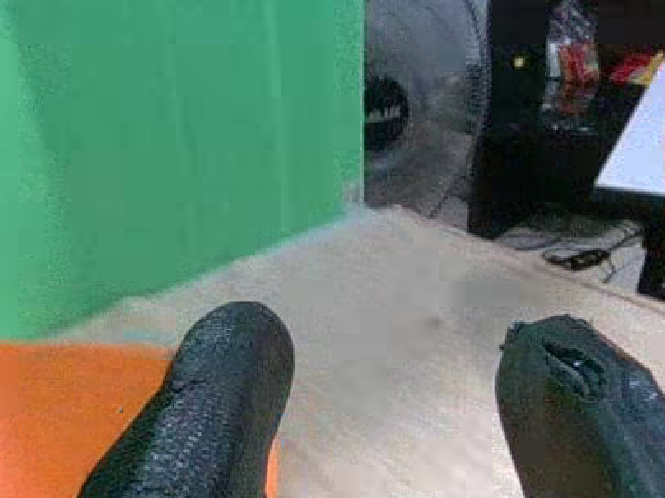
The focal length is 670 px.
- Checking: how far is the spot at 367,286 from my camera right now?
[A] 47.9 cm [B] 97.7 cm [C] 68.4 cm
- A
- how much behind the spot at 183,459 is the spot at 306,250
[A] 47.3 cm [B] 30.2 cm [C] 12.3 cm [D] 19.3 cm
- A
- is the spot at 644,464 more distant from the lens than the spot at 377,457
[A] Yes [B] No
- B
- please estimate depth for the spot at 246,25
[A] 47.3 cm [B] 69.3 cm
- A
